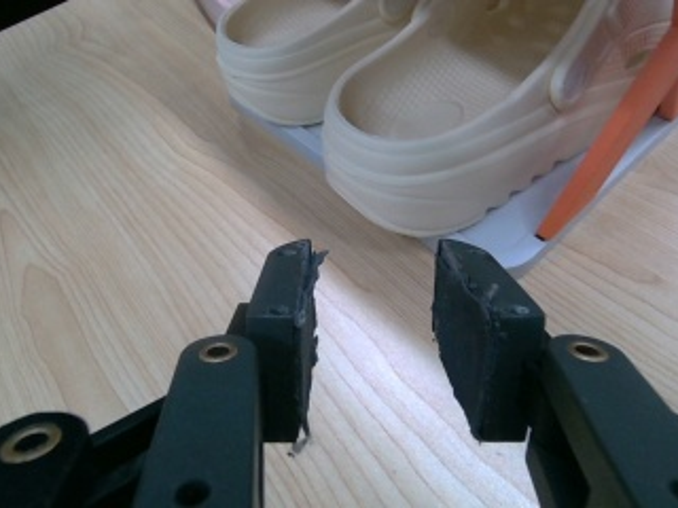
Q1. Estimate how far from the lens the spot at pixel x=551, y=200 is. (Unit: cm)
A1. Roughly 22.1 centimetres.

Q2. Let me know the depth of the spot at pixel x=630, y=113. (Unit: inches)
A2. Looks like 6.9 inches.

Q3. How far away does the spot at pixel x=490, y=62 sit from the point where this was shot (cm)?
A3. Estimated at 24.2 centimetres.

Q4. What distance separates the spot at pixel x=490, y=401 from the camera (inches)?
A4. 3.1 inches.

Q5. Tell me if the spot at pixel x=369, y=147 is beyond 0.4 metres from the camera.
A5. No

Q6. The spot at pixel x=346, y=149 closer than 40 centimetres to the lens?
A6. Yes

